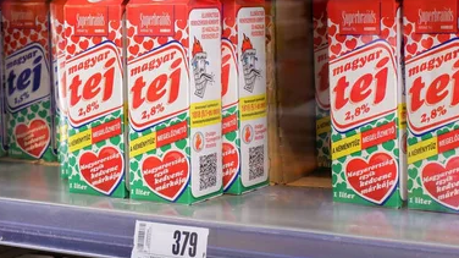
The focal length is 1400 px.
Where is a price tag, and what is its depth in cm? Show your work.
Location: (170, 245)
Edges: (134, 240), (206, 251)
Span in pixels = √((206 - 134)² + (251 - 240)²) = 73 px
True span ≈ 7.1 cm
Distance from the camera = focal length × true span / span in pixels = 1400 × 7.1 / 73 = 136.2 cm
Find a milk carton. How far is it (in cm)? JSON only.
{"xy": [442, 87], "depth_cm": 134.8}
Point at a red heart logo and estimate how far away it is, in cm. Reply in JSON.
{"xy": [448, 177], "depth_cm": 135.2}
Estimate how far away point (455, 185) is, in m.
1.351
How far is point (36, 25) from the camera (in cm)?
166.0
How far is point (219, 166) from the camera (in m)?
1.449
